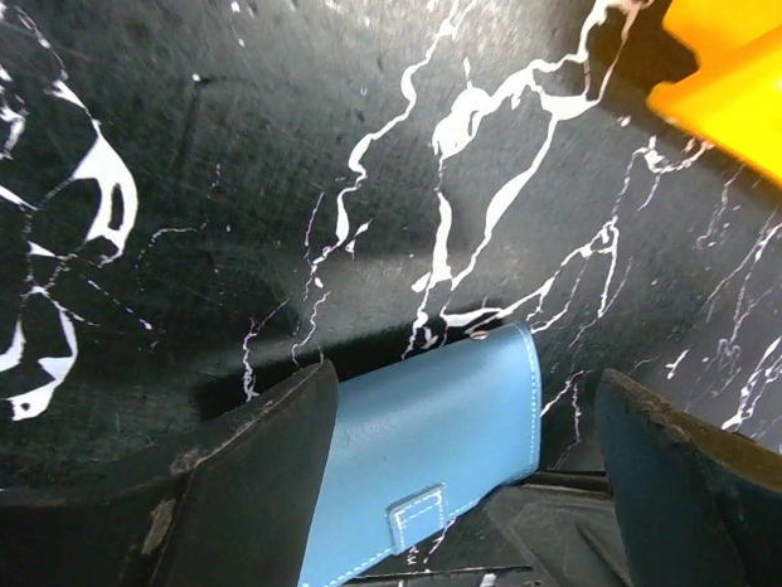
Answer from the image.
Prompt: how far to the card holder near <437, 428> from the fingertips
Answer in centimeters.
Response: 3.7 cm.

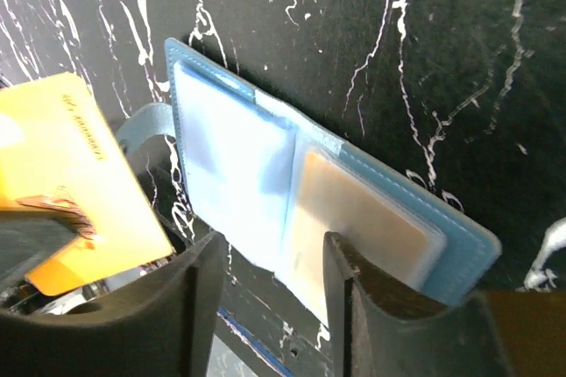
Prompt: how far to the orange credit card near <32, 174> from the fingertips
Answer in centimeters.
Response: 8.4 cm.

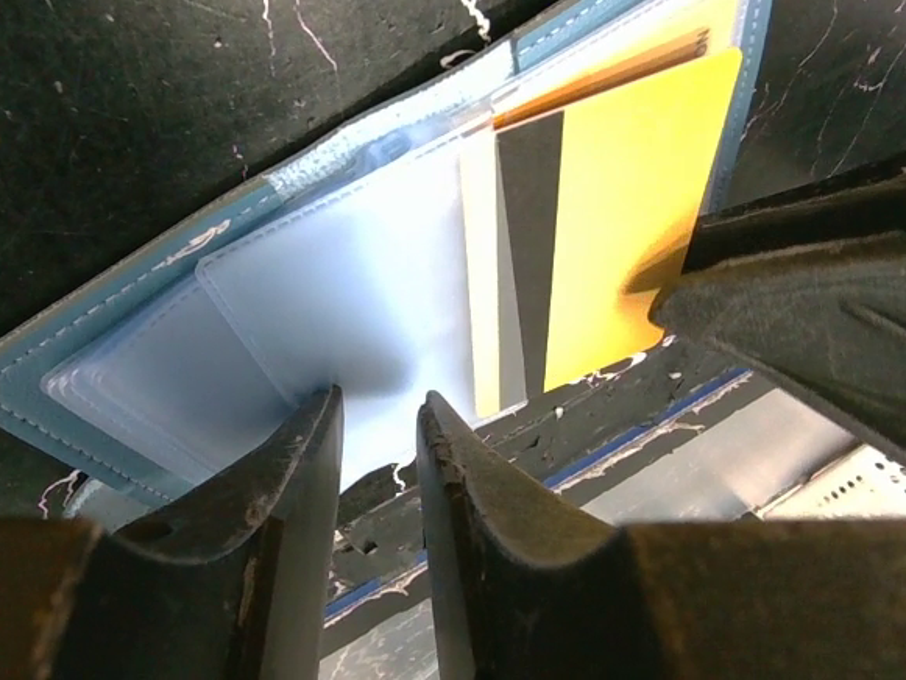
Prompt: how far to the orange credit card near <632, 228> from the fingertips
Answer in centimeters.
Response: 6.6 cm.

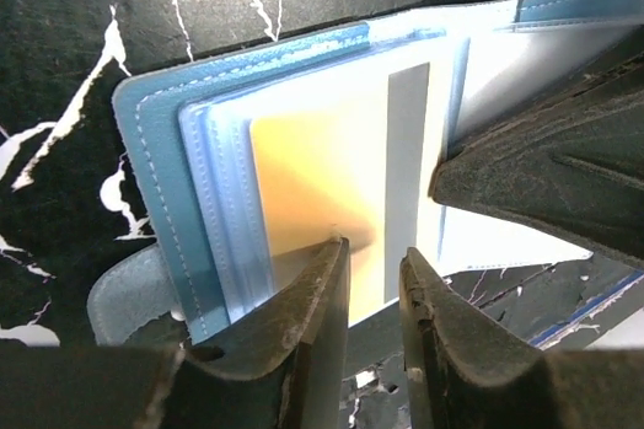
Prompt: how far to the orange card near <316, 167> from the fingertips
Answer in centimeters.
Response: 2.9 cm.

